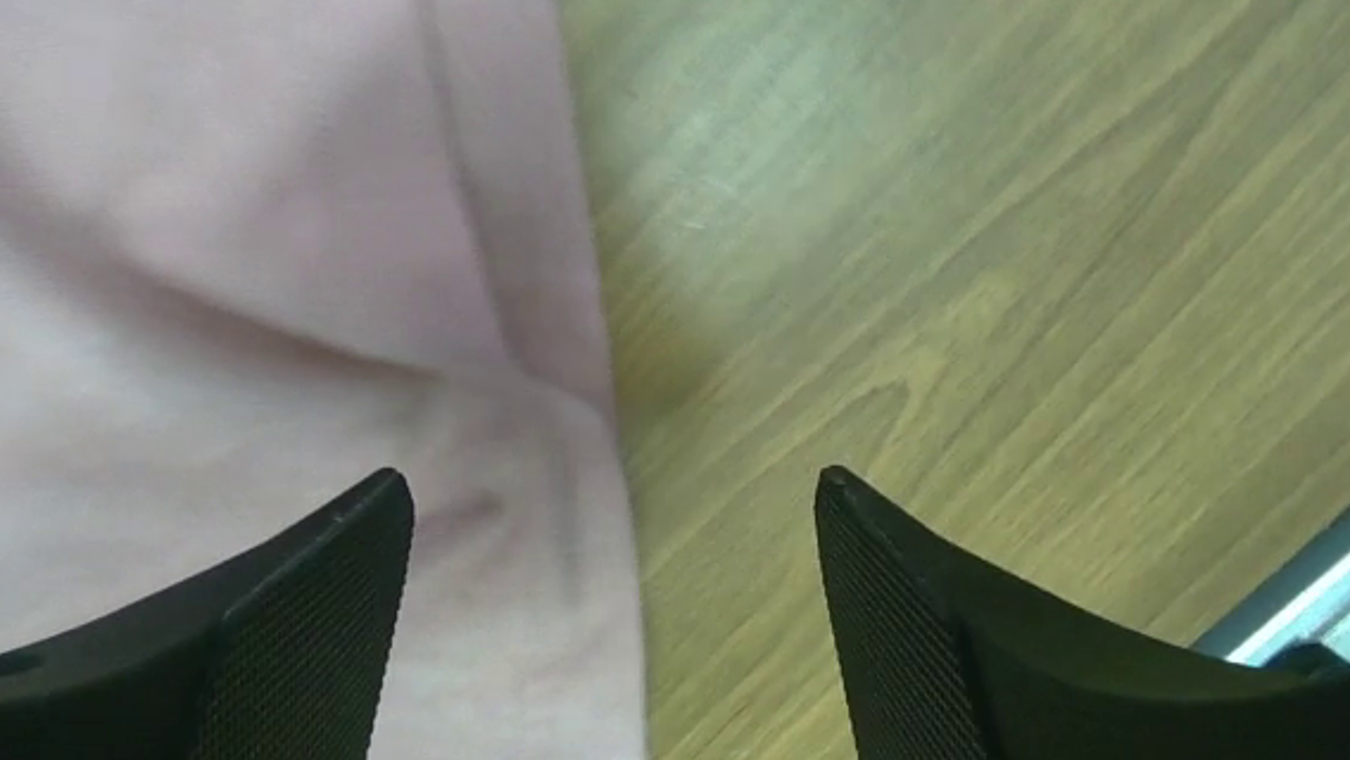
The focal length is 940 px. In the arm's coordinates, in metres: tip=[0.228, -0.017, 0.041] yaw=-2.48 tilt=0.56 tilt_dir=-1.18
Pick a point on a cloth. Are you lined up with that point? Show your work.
Cloth: pixel (236, 243)
Where the gripper would land: (587, 423)
Error right in the image ≈ -0.057 m
Error up in the image ≈ 0.038 m
Image right, in the arm's axes = (cos(yaw), sin(yaw)) = (cos(-2.48), sin(-2.48)) = (-0.789, -0.614)
Image up, in the arm's axes = (-sin(yaw), cos(yaw)) = (0.614, -0.789)
Move = error right · image right + error up · image up = -0.057 · (-0.789, -0.614) + 0.038 · (0.614, -0.789) = (0.068, 0.005) m
Target = tip + move = (0.228, -0.017) + (0.068, 0.005) = (0.296, -0.012) m
Distance to move = √(0.068² + 0.005²) = 0.068 m
Lined up (within 0.02 m)? 0.068 ≥ 0.02, so no
